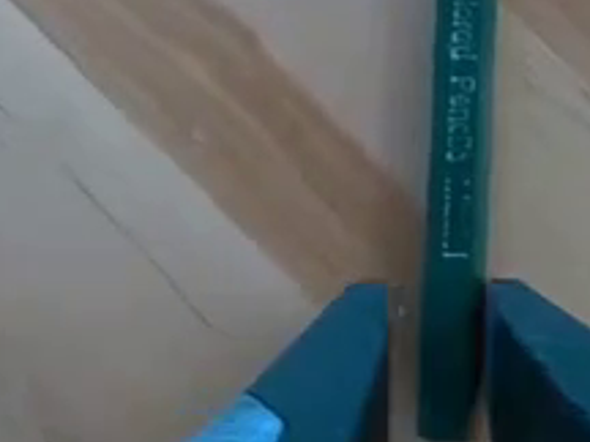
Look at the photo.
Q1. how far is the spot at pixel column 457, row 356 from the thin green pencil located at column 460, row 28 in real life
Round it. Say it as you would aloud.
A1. Four centimetres.

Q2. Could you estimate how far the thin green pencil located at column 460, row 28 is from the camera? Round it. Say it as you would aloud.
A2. Ten centimetres.

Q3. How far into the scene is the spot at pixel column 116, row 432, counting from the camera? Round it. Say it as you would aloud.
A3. Eleven centimetres.

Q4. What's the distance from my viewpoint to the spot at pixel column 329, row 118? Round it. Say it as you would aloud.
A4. Ten centimetres.

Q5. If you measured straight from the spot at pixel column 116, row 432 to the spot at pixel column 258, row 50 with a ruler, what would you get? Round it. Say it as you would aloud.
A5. Five centimetres.

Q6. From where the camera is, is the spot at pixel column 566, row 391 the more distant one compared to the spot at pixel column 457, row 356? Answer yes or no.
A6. No.

